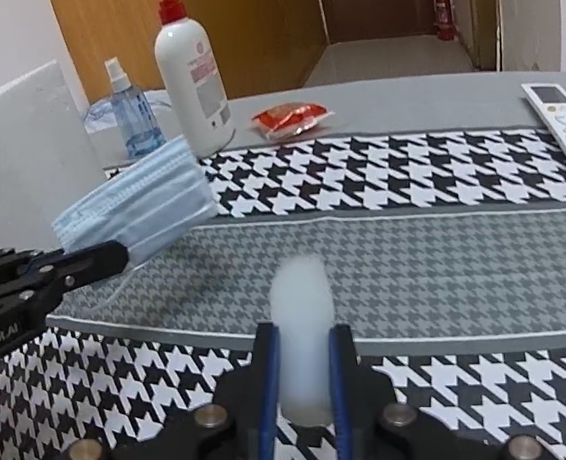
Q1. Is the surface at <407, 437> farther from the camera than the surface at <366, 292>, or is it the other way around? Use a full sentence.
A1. In this photo, of the surface at <407, 437> and the surface at <366, 292>, the more distant one is the surface at <366, 292>.

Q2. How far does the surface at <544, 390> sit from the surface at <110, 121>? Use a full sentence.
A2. The actual distance between the surface at <110, 121> and the surface at <544, 390> is close to 159.2 cm.

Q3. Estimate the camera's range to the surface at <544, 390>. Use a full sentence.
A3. The range from the camera to the surface at <544, 390> is 15.5 cm.

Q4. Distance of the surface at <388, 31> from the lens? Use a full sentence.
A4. The surface at <388, 31> is at a depth of 342.3 cm.

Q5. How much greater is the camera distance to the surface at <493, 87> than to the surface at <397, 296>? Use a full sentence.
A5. From the viewpoint, the surface at <493, 87> is farther than the surface at <397, 296> by approximately 19.5 cm.

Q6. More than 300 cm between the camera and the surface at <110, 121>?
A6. no

